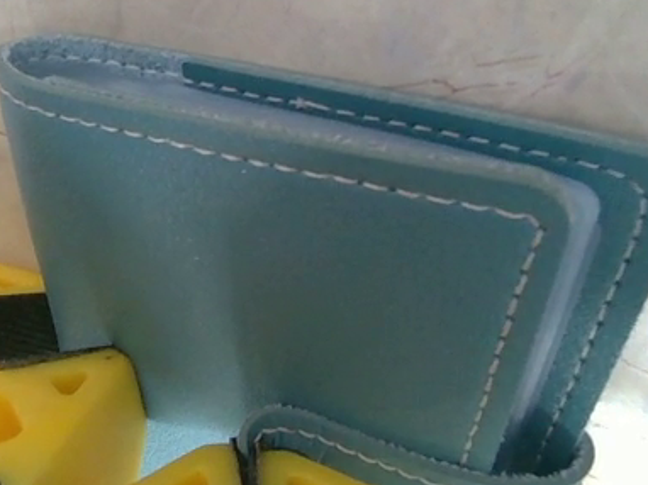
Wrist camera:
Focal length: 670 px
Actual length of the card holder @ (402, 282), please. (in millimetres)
79 millimetres

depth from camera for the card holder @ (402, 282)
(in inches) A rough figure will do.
3 inches

